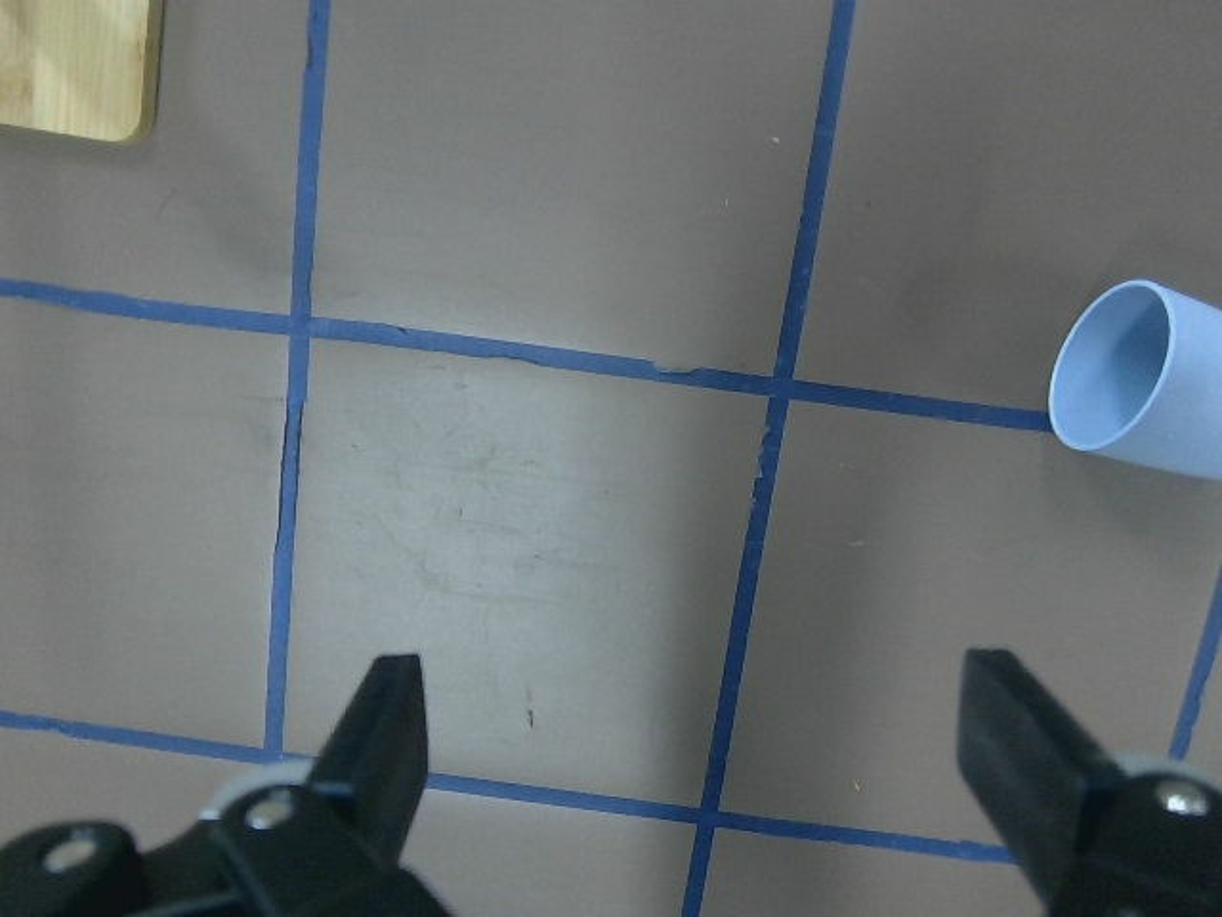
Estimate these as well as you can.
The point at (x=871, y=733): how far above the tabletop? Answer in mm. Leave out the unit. 0
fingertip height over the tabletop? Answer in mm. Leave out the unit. 295
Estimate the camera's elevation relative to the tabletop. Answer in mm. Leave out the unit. 445
